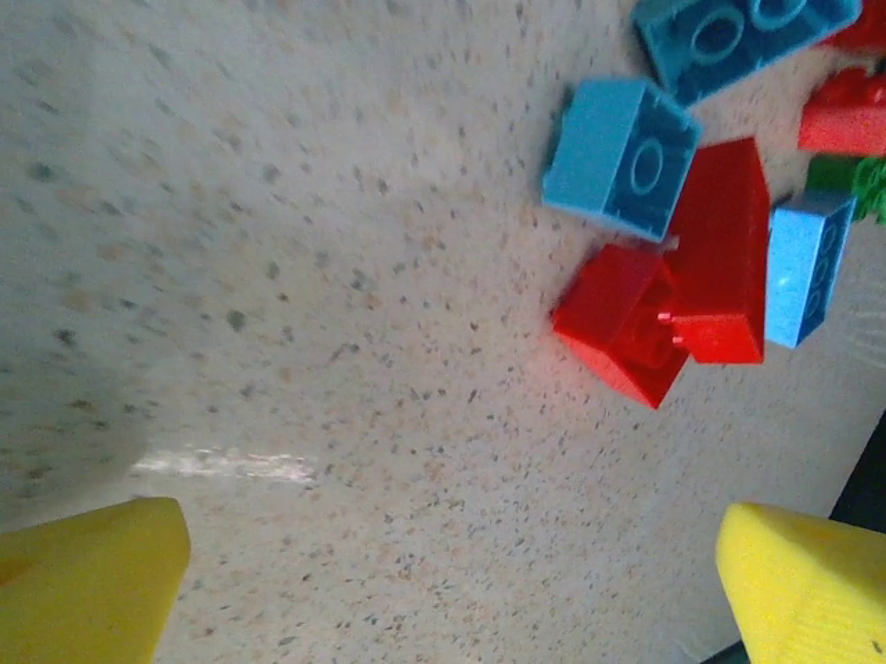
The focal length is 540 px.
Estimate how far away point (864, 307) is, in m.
0.39
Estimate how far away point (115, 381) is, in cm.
9.5
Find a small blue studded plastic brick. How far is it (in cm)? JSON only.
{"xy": [629, 141], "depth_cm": 13.0}
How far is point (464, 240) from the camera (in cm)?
13.3
